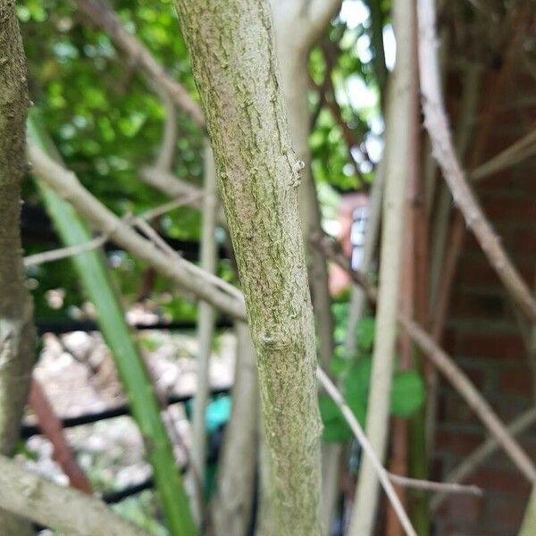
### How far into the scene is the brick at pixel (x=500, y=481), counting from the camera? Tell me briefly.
2.98 meters from the camera.

